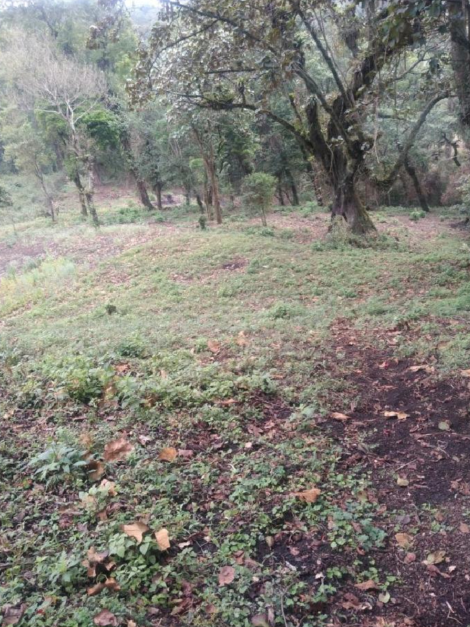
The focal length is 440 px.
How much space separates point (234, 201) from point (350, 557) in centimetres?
2510

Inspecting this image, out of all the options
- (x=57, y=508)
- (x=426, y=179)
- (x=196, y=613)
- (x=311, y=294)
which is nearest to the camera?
(x=196, y=613)

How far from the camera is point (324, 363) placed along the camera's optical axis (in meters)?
5.09

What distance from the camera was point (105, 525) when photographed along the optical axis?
2.74 meters

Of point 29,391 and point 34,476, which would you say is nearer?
point 34,476

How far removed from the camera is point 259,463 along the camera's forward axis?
338 centimetres

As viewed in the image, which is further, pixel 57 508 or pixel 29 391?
pixel 29 391

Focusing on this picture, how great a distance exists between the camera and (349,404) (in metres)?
4.26

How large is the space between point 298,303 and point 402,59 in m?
5.20

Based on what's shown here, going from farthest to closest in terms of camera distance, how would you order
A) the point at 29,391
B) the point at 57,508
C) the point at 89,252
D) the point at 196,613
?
the point at 89,252 → the point at 29,391 → the point at 57,508 → the point at 196,613

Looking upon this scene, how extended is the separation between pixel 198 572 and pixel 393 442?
1.94 meters

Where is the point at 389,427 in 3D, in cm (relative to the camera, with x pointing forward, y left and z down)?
(387, -134, 99)

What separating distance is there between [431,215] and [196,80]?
612 inches

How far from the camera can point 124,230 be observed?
1996 centimetres

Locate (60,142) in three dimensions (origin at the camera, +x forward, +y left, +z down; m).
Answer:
(30.62, 12.25, -12.03)

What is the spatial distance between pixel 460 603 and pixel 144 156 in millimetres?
26409

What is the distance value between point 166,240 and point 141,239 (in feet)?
9.51

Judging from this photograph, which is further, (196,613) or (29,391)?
(29,391)

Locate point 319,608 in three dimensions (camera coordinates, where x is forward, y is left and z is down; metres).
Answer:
(2.24, -0.42, 1.48)

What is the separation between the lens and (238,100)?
12.3 m

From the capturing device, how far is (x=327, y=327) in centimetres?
650

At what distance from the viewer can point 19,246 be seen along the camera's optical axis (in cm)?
2019

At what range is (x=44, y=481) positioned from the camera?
3334mm
